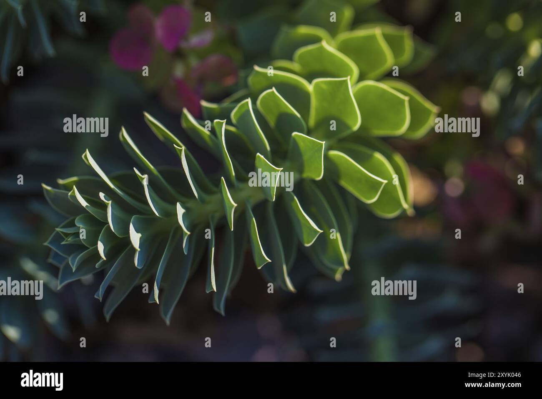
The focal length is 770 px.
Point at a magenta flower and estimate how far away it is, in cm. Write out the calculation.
Location: (148, 34)
Edge pixels: (111, 56), (189, 11)
Apparent size = √((189 − 111)² + (56 − 11)²) = 90 px
Real size ≈ 3.9 cm
Depth = focal length × real size ÷ apparent size = 770 × 3.9 ÷ 90 = 33.4 cm
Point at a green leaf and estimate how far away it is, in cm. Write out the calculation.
Location: (179, 279)
Edge pixels: (162, 317), (200, 230)
Apparent size = √((200 − 162)² + (317 − 230)²) = 95 px
Real size ≈ 3.3 cm
Depth = focal length × real size ÷ apparent size = 770 × 3.3 ÷ 95 = 26.7 cm
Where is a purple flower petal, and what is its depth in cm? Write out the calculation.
Location: (172, 26)
Edge pixels: (164, 48), (180, 5)
Apparent size = √((180 − 164)² + (48 − 5)²) = 46 px
Real size ≈ 1.9 cm
Depth = focal length × real size ÷ apparent size = 770 × 1.9 ÷ 46 = 31.8 cm
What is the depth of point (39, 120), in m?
0.385
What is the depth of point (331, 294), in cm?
37.6
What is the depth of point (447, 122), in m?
0.389
